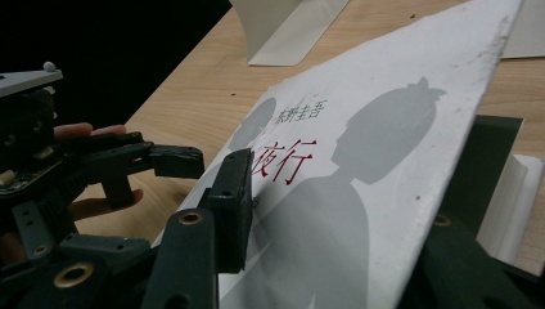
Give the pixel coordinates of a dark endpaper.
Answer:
(489, 160)

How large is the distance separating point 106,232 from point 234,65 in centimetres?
24.5

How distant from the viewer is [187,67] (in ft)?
1.55

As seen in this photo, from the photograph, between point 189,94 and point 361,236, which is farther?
point 189,94

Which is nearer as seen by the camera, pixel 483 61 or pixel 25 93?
pixel 483 61

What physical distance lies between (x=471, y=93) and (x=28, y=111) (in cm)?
20.9

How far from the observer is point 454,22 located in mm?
82

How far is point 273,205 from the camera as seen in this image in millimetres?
96

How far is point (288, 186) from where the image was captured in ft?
0.32

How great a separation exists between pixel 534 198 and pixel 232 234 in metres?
0.12

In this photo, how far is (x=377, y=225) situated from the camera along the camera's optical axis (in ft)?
0.21

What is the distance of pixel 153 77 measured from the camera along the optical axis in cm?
74.0

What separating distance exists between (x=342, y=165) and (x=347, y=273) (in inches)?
1.25

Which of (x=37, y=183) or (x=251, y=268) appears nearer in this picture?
(x=251, y=268)

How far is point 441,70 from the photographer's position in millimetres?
76

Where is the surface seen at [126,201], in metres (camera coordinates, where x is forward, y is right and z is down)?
(0.217, -0.113, 0.037)

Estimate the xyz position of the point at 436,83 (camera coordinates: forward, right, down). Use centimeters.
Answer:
(7.5, 4.4, -1.9)

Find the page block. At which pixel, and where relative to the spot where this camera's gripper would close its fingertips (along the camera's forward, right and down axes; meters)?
(518, 193), offset (0.002, 0.093, 0.010)

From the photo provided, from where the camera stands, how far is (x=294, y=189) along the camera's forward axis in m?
0.09
